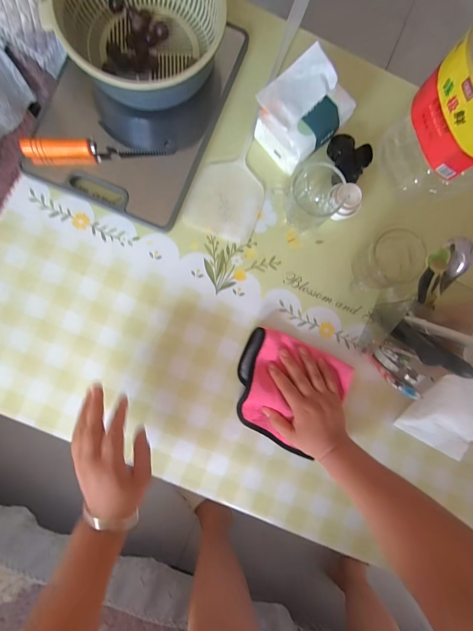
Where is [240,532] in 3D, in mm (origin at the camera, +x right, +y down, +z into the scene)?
(15, 712, 992)

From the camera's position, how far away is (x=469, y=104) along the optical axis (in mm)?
324

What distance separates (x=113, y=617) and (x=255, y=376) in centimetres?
62.9

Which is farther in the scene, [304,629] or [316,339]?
[304,629]

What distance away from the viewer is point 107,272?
0.471 metres

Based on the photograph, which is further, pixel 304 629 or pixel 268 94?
pixel 304 629

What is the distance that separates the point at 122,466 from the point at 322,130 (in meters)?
0.524

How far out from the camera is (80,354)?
0.457 metres

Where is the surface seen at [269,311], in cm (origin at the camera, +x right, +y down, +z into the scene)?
(5.4, -0.7, 48.9)

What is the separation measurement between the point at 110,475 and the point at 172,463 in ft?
0.462

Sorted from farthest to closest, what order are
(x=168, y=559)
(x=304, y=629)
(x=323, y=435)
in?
(x=168, y=559) > (x=304, y=629) > (x=323, y=435)

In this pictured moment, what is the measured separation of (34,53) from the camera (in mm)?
687

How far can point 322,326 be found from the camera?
1.621ft

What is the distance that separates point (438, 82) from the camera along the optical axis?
1.164ft

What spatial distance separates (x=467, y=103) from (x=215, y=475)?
0.570m

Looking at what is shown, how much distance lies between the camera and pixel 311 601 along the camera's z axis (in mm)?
891

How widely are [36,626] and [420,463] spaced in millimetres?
527

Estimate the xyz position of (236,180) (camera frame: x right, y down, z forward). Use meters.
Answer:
(0.000, -0.220, 0.493)

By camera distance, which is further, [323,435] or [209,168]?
[209,168]

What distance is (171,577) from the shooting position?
2.519 ft

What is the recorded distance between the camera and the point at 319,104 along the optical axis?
437 millimetres

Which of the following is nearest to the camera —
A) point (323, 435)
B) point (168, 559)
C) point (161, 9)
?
point (323, 435)

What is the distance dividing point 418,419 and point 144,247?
1.704 feet
